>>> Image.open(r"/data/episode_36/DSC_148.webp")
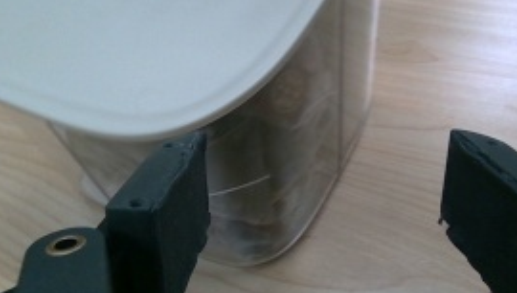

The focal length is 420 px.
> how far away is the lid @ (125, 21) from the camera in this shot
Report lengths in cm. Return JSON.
{"answer_cm": 15}
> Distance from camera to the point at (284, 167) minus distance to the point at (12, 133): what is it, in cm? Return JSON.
{"answer_cm": -14}
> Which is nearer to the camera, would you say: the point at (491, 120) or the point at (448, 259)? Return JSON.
{"answer": "point at (448, 259)"}
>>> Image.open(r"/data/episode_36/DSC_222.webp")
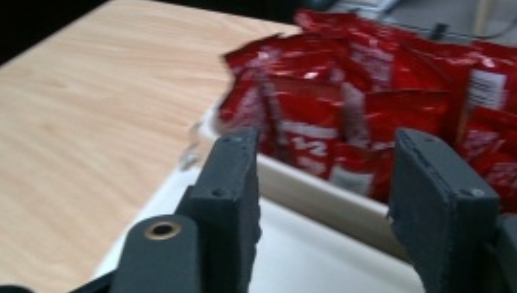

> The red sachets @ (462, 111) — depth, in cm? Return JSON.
{"answer_cm": 14}
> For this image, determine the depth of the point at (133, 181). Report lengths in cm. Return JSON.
{"answer_cm": 35}
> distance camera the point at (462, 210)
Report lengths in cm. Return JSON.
{"answer_cm": 7}
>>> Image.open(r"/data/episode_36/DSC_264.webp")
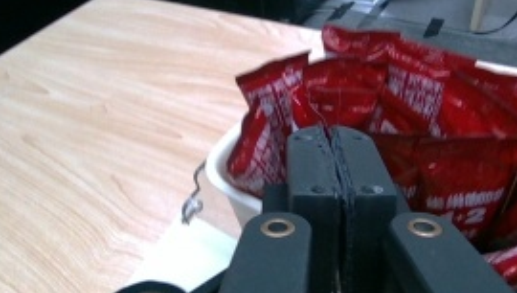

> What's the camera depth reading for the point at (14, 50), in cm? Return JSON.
{"answer_cm": 51}
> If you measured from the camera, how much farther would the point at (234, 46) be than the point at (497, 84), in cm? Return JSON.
{"answer_cm": 32}
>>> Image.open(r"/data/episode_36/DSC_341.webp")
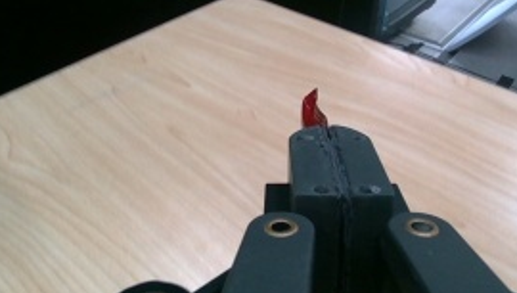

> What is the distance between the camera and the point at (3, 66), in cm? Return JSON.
{"answer_cm": 103}
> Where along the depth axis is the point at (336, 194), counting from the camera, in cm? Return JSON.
{"answer_cm": 8}
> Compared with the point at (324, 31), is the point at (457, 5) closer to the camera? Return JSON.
{"answer": false}
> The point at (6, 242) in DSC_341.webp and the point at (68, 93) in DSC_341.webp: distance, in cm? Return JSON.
{"answer_cm": 17}
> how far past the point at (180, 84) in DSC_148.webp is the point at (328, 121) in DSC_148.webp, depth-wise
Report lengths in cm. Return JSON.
{"answer_cm": 5}
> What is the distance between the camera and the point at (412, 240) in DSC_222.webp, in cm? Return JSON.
{"answer_cm": 9}
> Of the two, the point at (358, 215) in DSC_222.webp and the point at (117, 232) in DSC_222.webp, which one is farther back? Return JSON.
{"answer": "point at (117, 232) in DSC_222.webp"}
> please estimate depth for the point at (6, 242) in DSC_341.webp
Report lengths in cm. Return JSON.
{"answer_cm": 29}
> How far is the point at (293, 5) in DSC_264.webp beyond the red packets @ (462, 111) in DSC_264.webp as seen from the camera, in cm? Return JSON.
{"answer_cm": 135}
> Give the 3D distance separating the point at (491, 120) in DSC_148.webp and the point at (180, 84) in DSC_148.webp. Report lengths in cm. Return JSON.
{"answer_cm": 19}
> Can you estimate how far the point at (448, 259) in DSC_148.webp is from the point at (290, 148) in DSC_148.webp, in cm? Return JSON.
{"answer_cm": 10}
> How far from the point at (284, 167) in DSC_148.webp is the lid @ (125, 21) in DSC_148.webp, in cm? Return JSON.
{"answer_cm": 8}
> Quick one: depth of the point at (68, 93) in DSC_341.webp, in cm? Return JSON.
{"answer_cm": 41}
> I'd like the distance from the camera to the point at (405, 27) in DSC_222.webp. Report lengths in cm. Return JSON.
{"answer_cm": 162}
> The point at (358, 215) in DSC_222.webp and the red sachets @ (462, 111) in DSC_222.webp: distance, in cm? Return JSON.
{"answer_cm": 6}
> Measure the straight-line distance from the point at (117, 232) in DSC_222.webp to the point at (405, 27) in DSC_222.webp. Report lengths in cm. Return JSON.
{"answer_cm": 158}
